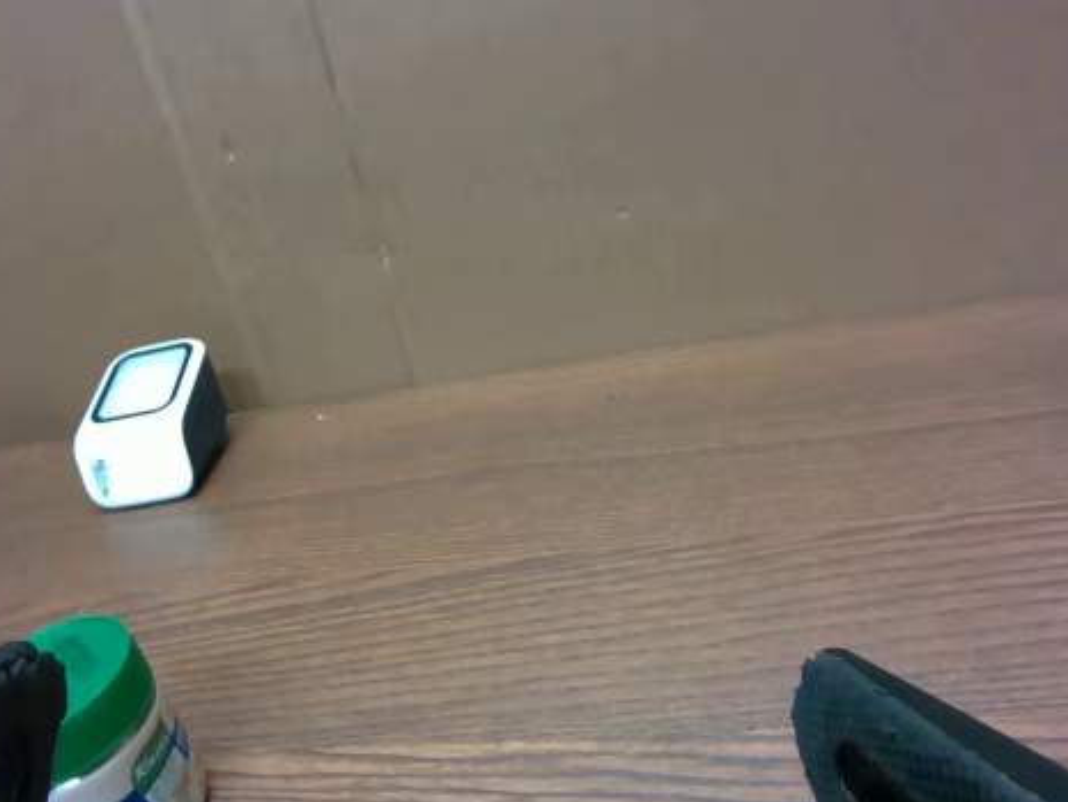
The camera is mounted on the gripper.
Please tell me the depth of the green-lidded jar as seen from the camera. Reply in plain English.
Measured from the camera, the green-lidded jar is 26.4cm away.
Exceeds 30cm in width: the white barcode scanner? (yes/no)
No.
